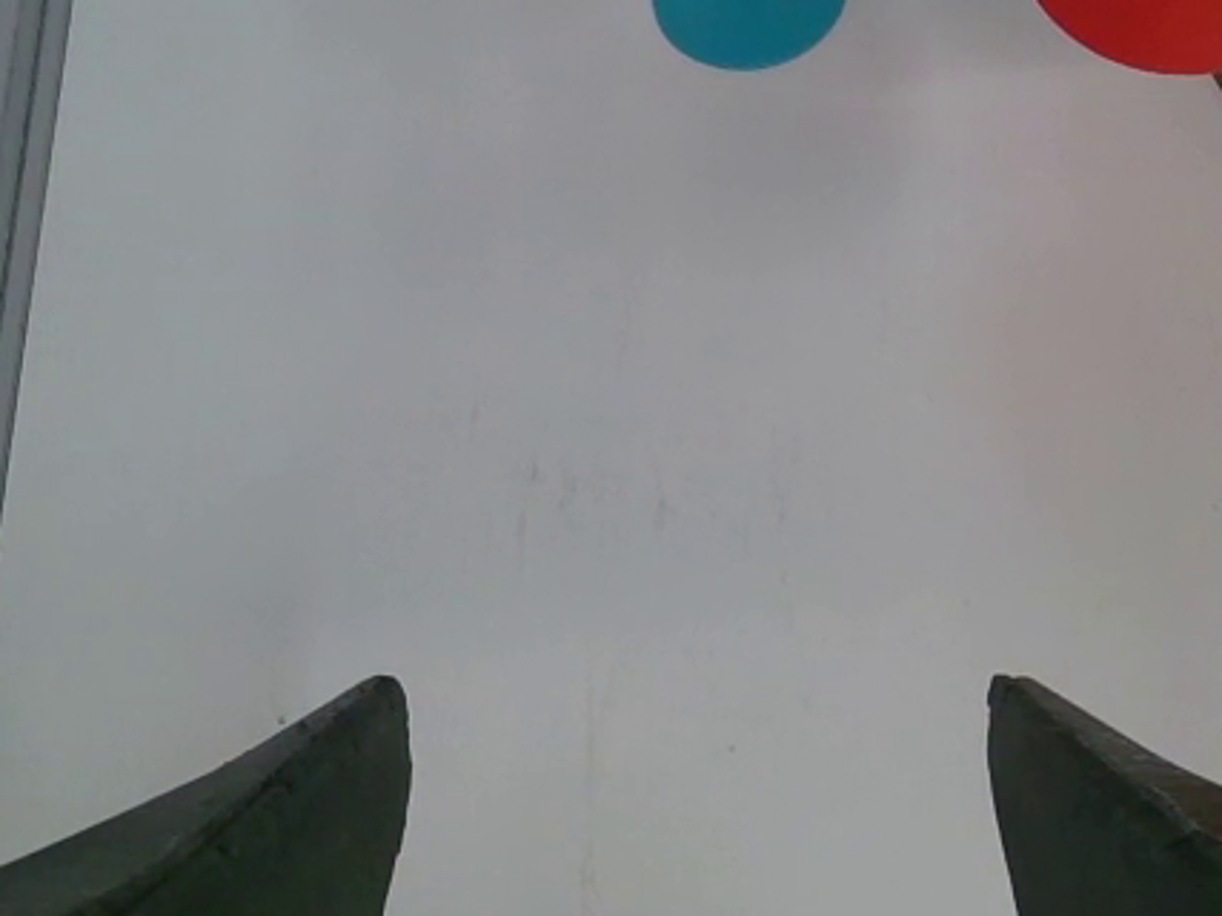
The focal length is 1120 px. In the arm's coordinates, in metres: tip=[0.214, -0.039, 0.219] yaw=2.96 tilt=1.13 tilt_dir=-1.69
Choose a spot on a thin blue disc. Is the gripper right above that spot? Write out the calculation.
Thin blue disc: at (734, 21)
Going straight down, the gripper lands at: (786, 793)
Error right in the image ≈ -0.014 m
Error up in the image ≈ 0.285 m
Image right, in the arm's axes = (cos(yaw), sin(yaw)) = (cos(2.96), sin(2.96)) = (-0.984, 0.181)
Image up, in the arm's axes = (-sin(yaw), cos(yaw)) = (-0.181, -0.984)
Move = error right · image right + error up · image up = -0.014 · (-0.984, 0.181) + 0.285 · (-0.181, -0.984) = (-0.038, -0.283) m
Target = tip + move = (0.214, -0.039) + (-0.038, -0.283) = (0.176, -0.322) m
Distance to move = √((-0.038)² + (-0.283)²) = 0.286 m
Lined up (within 0.02 m)? 0.286 ≥ 0.02, so no
